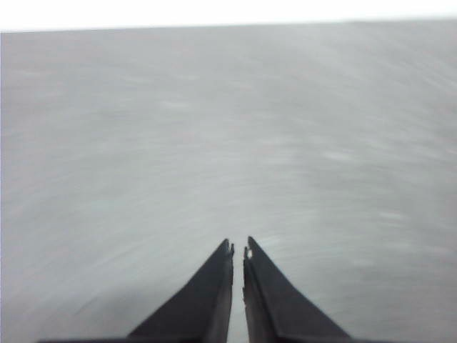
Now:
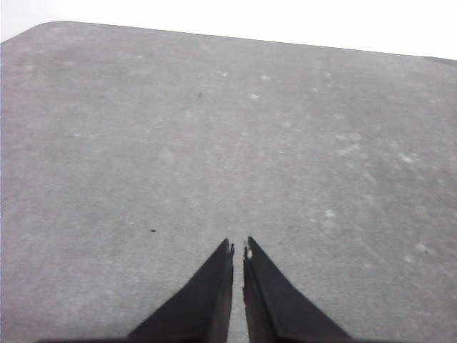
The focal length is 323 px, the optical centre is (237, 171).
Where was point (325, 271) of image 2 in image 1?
hidden
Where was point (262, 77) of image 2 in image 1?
[188, 77]
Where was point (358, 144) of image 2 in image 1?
[292, 148]
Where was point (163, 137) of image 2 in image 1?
[82, 181]
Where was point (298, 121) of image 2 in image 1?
[230, 130]
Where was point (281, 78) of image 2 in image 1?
[209, 76]
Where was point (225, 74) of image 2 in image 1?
[146, 81]
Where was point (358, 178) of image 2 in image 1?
[292, 191]
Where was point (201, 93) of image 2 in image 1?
[121, 111]
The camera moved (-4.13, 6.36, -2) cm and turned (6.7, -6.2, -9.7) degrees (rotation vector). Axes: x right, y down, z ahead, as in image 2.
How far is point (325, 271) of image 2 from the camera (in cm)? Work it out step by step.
Same point in image 1: hidden, so can't triangulate
Depth ≈ 24.5 cm
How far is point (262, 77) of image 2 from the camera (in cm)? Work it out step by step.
Same point in image 1: (188, 77)
Lens distortion: small
Corrected for the turn = (188, 77) rotated by (-6.7, 6.2, 9.7) degrees = (237, 114)
Disparity in y = 114 - 77 = 37 px
Pixels from centre = 114 - 171 = -57 px
Depth = (focal length * move down - pixels from centre * move ahead) / disparity = (323 * 6.36 - (-57) * (-2)) / 37 = (2054.28 - 114) / 37 = 1940.28 / 37 = 52.4 cm
